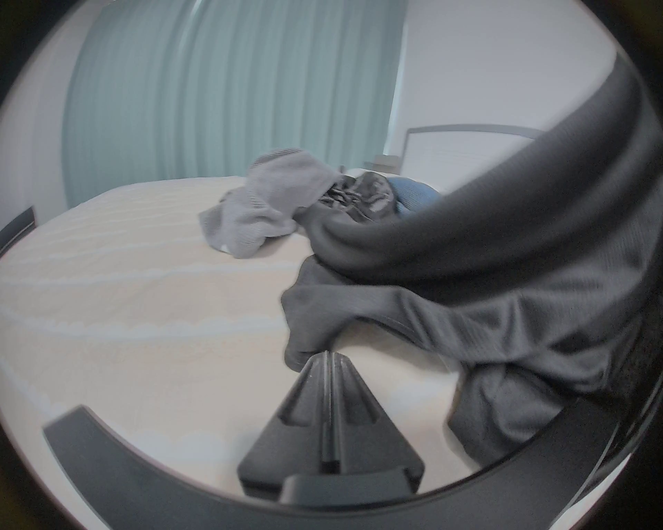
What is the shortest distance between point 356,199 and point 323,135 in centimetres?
122.0

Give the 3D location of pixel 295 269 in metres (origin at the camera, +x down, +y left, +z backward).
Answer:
(0.004, 0.037, -0.183)

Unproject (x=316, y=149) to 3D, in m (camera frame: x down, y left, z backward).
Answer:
(-0.869, 0.104, -1.205)

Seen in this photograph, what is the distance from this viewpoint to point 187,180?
0.70 metres

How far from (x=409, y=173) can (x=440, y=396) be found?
3.989ft

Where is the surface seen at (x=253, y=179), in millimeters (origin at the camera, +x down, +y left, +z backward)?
(-106, 95, -198)

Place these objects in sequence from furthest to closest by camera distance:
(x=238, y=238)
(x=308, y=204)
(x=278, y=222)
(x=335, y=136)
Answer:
(x=335, y=136) > (x=308, y=204) > (x=278, y=222) > (x=238, y=238)

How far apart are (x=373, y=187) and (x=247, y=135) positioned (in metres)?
1.24

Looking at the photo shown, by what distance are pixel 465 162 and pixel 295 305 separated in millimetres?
955

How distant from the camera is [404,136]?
1.05 metres

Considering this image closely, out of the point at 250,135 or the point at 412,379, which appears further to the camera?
the point at 250,135

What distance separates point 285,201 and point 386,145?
1.51 meters

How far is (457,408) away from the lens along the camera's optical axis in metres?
0.08

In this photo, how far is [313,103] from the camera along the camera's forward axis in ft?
3.30

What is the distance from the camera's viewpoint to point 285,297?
0.14 m

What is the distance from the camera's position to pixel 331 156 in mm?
1284

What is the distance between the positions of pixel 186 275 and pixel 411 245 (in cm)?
19.5

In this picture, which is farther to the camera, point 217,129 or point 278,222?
point 217,129

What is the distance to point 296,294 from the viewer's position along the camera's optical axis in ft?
0.43

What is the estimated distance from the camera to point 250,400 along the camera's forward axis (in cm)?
7.5

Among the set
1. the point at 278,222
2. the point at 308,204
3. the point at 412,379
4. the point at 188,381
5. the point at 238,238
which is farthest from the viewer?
the point at 308,204

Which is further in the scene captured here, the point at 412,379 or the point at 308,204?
the point at 308,204

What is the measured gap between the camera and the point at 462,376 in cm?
9.7
